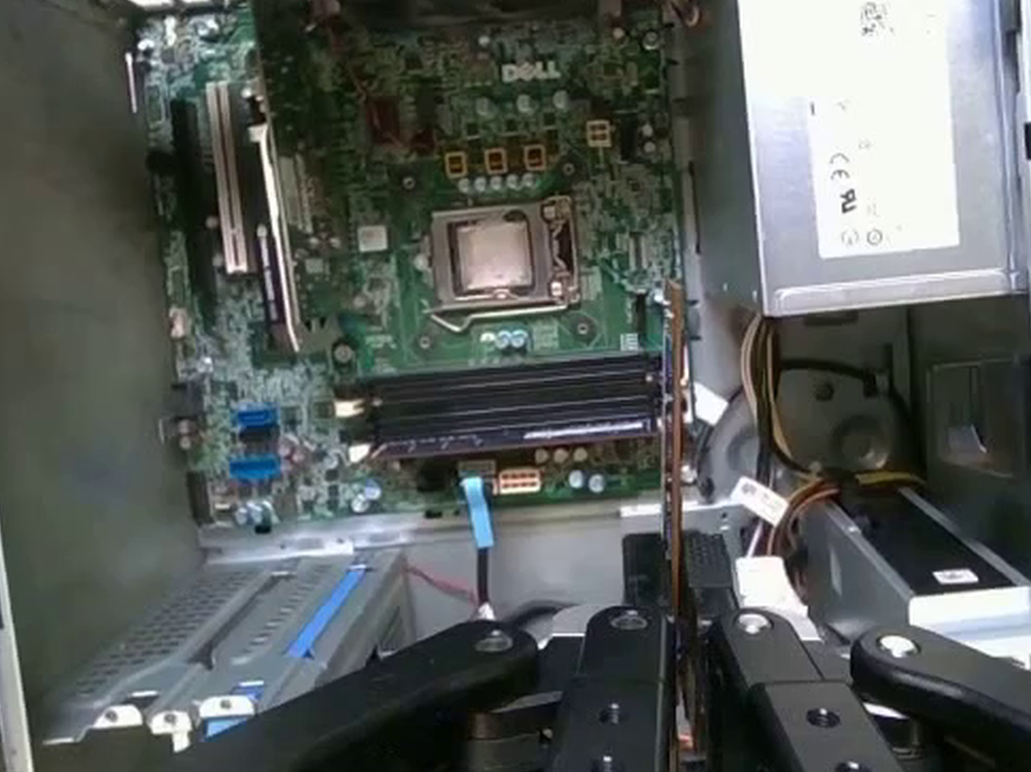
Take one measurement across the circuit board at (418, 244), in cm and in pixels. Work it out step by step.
Physical size ≈ 23.9 cm
Edges: (167, 262), (674, 226)
Size in pixels = √((674 - 167)² + (262 - 226)²) = 508 px
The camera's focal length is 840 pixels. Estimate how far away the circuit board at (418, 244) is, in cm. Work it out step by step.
Depth = focal length × physical size / size in pixels = 840 × 23.9 / 508 = 39.5 cm
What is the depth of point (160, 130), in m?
0.389
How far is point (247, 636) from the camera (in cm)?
32.2
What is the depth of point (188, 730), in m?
0.259
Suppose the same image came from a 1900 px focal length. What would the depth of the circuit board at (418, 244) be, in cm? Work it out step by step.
Depth = focal length × physical size / size in pixels = 1900 × 23.9 / 508 = 89.4 cm
